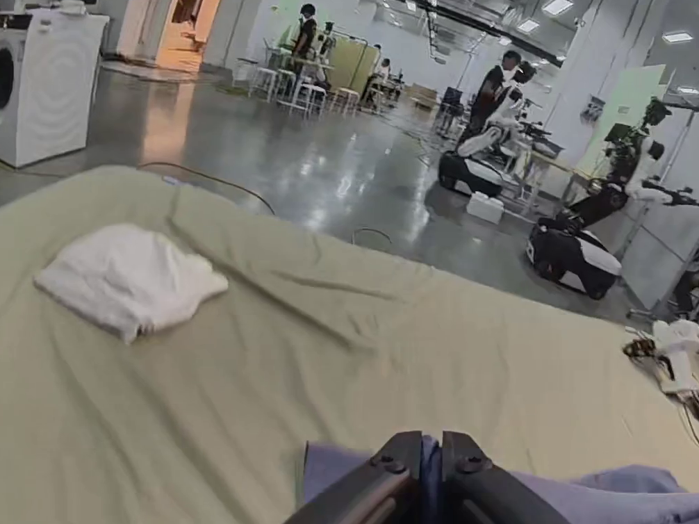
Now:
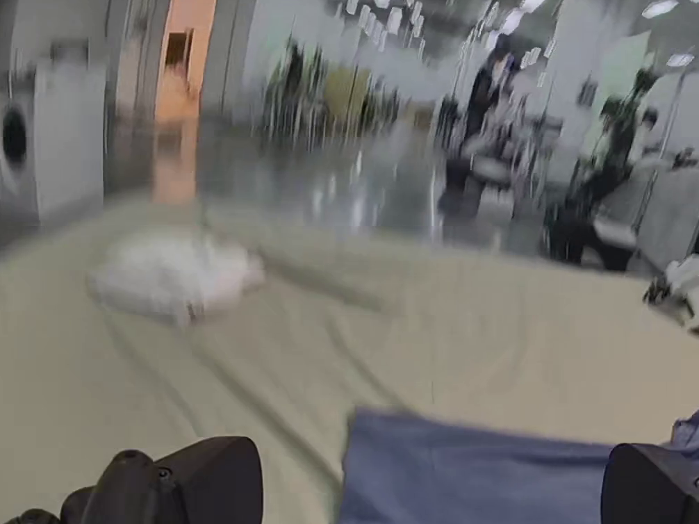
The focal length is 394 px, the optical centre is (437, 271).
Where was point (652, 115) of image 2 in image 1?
[658, 149]
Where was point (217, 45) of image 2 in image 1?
[229, 3]
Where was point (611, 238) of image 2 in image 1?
[597, 263]
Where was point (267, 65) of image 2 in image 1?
[276, 29]
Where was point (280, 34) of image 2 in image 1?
[294, 1]
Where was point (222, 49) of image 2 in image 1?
[233, 7]
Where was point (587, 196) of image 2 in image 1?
[578, 216]
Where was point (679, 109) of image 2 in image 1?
[684, 145]
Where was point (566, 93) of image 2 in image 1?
[572, 106]
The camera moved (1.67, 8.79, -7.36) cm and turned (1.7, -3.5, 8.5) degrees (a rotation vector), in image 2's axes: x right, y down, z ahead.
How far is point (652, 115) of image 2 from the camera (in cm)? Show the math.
In image 1: (658, 149)
Lens distortion: too large to triangulate
Estimated depth ≈ 231.6 cm
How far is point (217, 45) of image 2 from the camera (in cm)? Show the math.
In image 1: (229, 3)
Lens distortion: too large to triangulate
Estimated depth ≈ 534.4 cm
